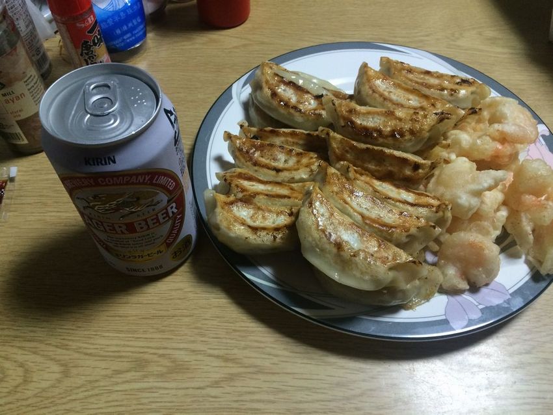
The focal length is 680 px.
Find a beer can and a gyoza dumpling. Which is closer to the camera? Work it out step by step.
Beer can: pixel (121, 164), depth ≈ 31.6 cm
Gyoza dumpling: pixel (350, 249), depth ≈ 35.5 cm
Comparison: 31.6 < 35.5
Closer: beer can
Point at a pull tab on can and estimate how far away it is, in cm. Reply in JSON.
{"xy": [101, 97], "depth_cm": 32.9}
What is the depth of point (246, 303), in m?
0.40
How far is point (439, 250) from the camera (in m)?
0.40
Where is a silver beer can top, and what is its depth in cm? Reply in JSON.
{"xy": [100, 105], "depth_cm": 32.5}
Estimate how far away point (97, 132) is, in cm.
31.7
